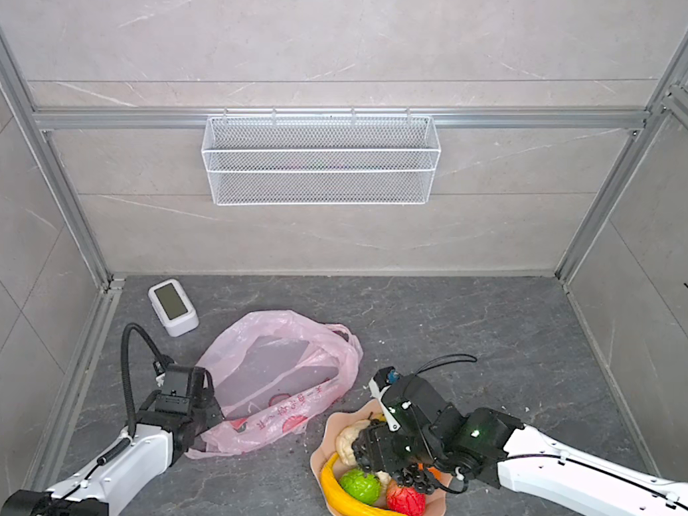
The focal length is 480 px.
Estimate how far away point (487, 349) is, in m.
1.09
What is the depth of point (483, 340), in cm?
110.7
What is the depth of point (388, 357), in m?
1.08
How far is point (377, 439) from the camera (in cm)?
71.0
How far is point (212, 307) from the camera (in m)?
1.16
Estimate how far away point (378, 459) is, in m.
0.71
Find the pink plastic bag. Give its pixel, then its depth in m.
(272, 372), 1.045 m
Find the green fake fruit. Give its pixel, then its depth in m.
(366, 487), 0.807 m
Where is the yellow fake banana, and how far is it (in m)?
(361, 510), 0.780 m
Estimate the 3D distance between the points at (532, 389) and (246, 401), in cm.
60.3
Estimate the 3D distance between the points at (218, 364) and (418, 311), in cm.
50.4
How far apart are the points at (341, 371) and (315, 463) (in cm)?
19.2
